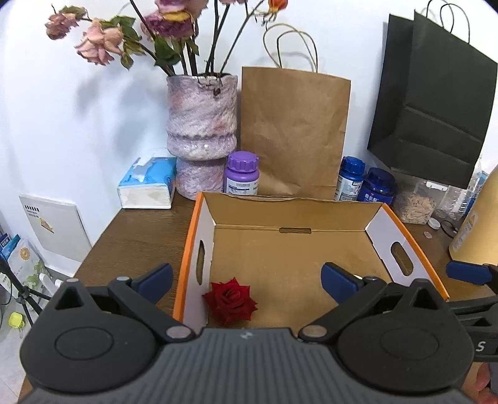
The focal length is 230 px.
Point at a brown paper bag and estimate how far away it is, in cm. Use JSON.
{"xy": [294, 112], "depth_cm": 38.2}
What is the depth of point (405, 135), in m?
0.337
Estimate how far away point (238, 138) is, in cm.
46.0
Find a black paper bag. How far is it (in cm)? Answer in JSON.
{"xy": [438, 146], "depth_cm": 33.3}
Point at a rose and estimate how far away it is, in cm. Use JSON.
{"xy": [230, 303], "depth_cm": 23.7}
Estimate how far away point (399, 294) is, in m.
0.078
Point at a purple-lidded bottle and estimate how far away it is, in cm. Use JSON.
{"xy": [241, 171], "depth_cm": 39.4}
